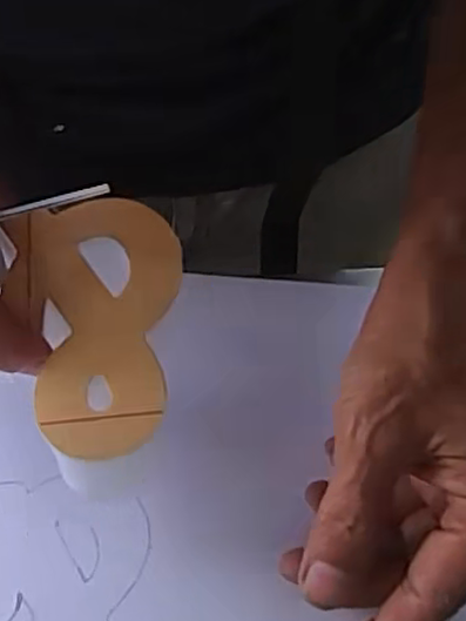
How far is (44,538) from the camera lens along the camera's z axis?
0.310 metres

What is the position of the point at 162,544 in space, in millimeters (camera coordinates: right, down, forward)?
(-29, 96, 312)

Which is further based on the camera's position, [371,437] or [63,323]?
[63,323]

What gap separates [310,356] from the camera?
367 mm

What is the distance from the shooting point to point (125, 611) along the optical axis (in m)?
0.294

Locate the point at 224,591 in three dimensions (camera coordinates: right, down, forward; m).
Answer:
(-0.003, 0.113, 0.305)

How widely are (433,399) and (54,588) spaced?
0.538 feet

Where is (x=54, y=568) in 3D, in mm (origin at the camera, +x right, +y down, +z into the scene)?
(-71, 104, 302)

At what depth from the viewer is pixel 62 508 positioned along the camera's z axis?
0.318m

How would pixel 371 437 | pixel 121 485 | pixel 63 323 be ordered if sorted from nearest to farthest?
pixel 371 437 → pixel 63 323 → pixel 121 485

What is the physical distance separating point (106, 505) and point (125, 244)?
109 mm

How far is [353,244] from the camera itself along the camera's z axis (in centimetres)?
54.4

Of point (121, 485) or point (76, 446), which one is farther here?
point (121, 485)

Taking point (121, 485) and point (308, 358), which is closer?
point (121, 485)

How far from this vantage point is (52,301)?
286mm

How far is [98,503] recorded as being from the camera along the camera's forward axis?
12.57 inches

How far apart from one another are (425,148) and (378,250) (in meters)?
0.252

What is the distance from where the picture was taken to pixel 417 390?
252 mm

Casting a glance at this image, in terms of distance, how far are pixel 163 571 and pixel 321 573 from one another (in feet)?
0.241

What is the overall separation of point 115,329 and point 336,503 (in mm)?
99

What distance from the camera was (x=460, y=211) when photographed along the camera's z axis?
26.9 centimetres

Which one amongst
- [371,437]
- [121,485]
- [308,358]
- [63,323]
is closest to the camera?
[371,437]
